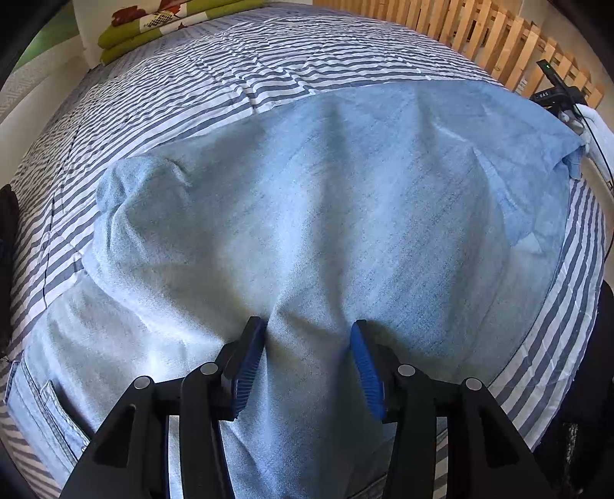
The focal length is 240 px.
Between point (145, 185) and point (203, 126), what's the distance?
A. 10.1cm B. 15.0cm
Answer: A
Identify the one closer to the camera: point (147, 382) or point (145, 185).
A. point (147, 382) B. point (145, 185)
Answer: A
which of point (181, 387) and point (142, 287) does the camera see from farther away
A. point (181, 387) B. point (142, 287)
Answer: B
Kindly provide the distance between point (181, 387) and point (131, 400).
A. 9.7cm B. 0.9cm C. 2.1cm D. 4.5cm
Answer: C
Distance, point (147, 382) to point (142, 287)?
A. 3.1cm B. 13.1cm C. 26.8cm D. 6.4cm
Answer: D
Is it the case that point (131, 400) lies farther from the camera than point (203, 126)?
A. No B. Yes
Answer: A
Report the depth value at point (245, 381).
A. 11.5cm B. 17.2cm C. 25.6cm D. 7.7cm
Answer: D
